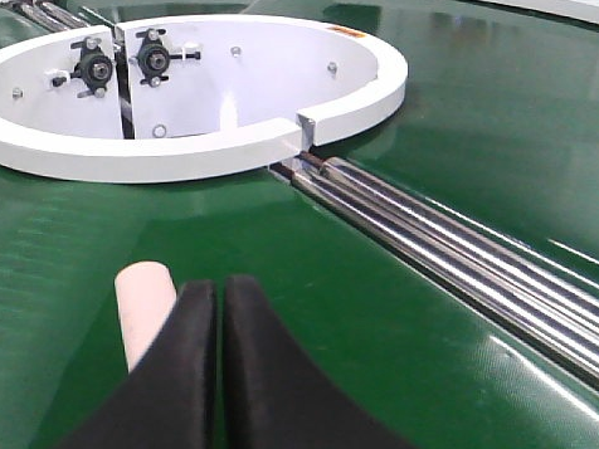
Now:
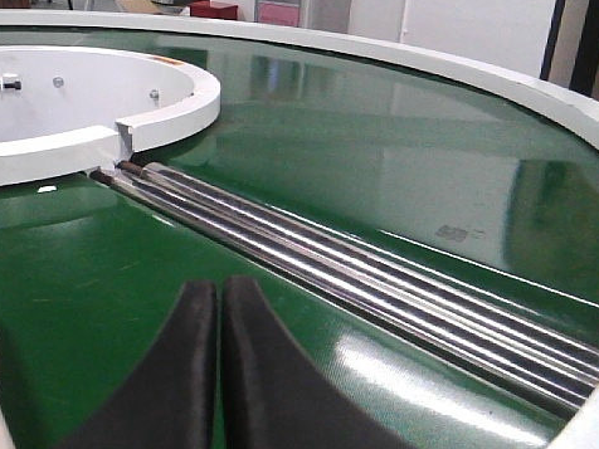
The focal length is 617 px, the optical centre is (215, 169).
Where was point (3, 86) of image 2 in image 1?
[184, 56]
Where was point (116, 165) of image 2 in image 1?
[296, 156]
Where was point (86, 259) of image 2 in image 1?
[271, 270]
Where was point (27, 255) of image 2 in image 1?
[216, 261]
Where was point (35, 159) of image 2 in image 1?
[222, 155]
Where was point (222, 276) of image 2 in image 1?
[410, 304]
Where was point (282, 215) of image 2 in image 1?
[476, 232]
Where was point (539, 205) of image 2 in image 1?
out of view
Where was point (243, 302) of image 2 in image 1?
on the gripper
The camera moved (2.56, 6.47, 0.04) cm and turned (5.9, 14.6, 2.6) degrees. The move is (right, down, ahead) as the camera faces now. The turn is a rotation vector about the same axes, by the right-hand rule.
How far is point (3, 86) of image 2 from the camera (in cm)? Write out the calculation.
In image 1: (184, 56)
Lens distortion: small
Without the rotation = (184, 56) rotated by (-5.9, -14.6, -2.6) degrees = (18, 122)
Disparity in y = 122 - 86 = 36 px
Pixels from centre = 122 - 169 = -47 px
Depth = (focal length × move down - pixels from centre × move ahead) / disparity = (617 × 6.47 - (-47) × 0.04) / 36 = (3991.99 - (-1.88)) / 36 = 3993.87 / 36 = 110.9 cm
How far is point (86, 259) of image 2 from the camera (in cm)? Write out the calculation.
In image 1: (271, 270)
Lens distortion: small
Without the rotation = (271, 270) rotated by (-5.9, -14.6, -2.6) degrees = (118, 339)
Disparity in y = 339 - 259 = 80 px
Pixels from centre = 339 - 169 = 170 px
Depth = (focal length × move down - pixels from centre × move ahead) / disparity = (617 × 6.47 - 170 × 0.04) / 80 = (3991.99 - 6.8) / 80 = 3985.19 / 80 = 49.8 cm
